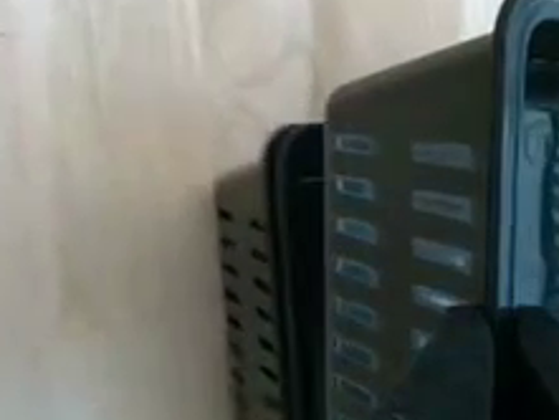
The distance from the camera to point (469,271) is 11.1 cm.
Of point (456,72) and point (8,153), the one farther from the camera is point (8,153).
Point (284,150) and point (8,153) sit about 6.7 cm from each other.
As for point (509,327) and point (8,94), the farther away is point (8,94).
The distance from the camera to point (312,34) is 22.9 cm.
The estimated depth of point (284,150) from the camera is 16.0 cm.
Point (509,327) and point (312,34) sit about 14.9 cm from each other.
